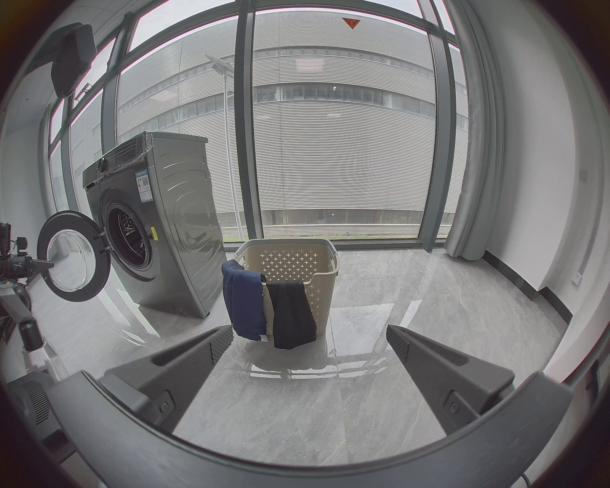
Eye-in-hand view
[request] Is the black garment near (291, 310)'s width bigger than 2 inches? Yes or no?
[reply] yes
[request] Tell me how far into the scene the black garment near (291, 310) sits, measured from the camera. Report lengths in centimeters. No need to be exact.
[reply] around 51 centimeters
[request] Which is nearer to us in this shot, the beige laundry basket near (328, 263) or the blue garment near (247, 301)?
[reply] the blue garment
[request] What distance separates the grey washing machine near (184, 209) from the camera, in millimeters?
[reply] around 586 millimeters
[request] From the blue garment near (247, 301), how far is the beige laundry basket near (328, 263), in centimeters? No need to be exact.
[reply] around 37 centimeters
